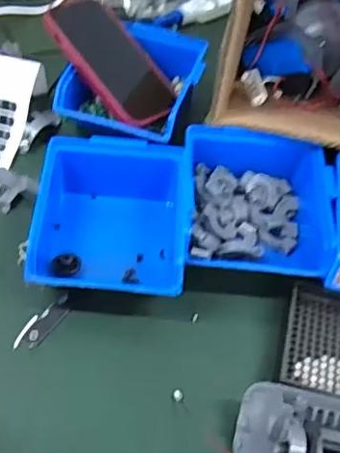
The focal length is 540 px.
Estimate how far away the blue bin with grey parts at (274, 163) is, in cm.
45.5
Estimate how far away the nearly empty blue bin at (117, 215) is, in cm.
45.0
